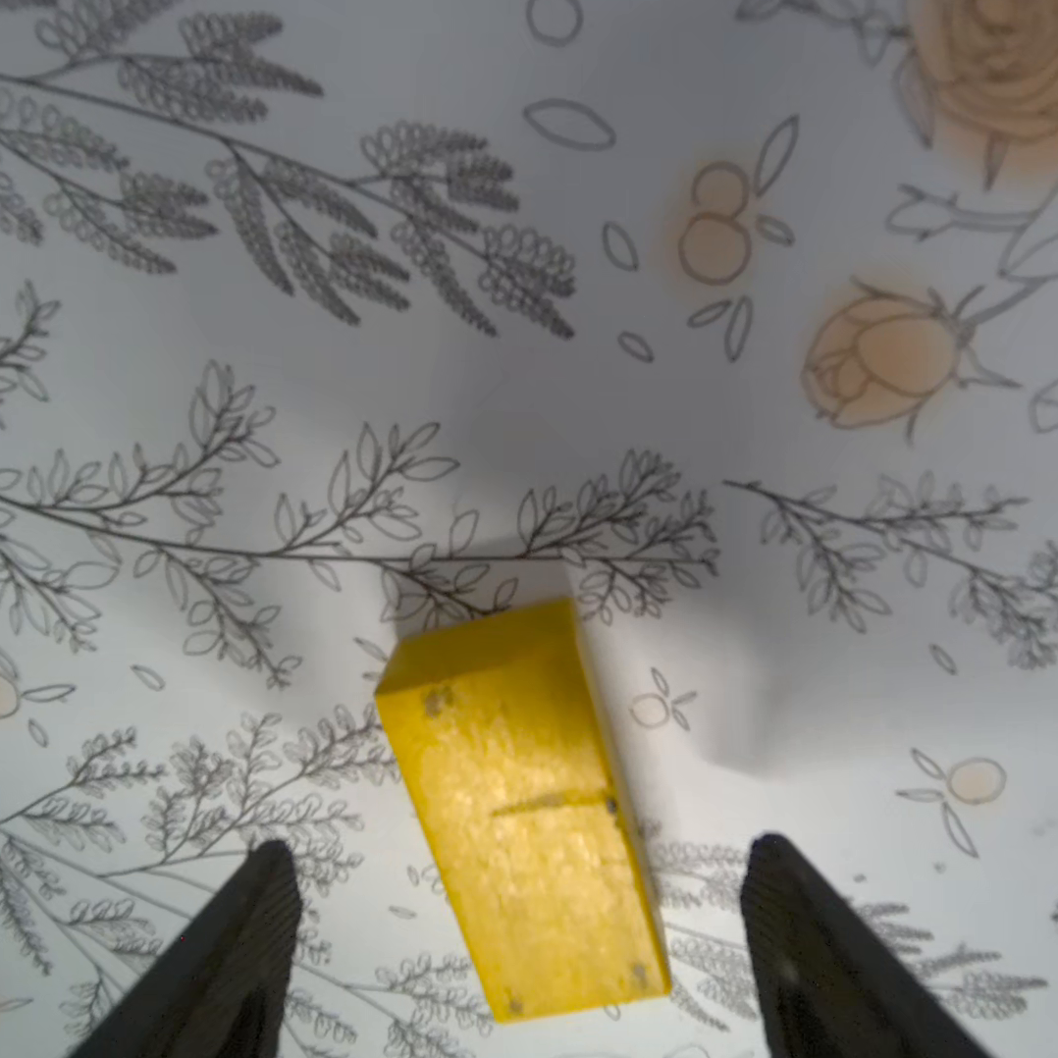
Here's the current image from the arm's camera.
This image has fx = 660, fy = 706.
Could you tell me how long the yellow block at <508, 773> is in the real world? 2.4 inches.
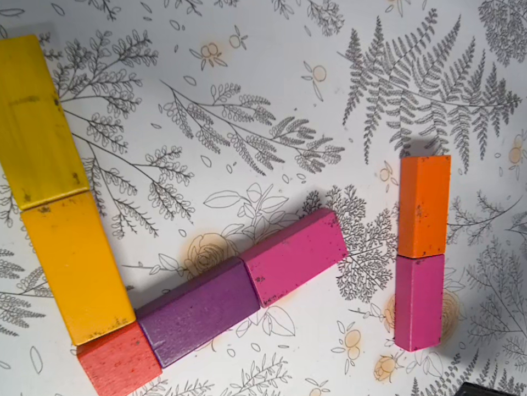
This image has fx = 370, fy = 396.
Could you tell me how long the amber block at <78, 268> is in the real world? 2.4 inches.
